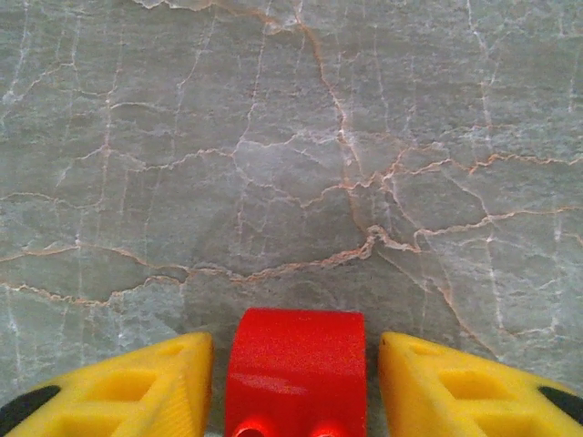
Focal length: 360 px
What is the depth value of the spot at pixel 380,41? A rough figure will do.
4 inches.
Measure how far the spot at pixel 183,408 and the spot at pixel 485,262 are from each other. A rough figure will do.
3 inches.
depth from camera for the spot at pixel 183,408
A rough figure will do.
3 inches.
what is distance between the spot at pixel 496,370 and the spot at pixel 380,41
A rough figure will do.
3 inches.
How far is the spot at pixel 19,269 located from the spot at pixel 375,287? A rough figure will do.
4 inches.
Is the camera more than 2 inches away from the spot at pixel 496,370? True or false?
True.
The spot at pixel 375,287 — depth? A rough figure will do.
4 inches.
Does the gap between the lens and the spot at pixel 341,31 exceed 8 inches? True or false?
False.
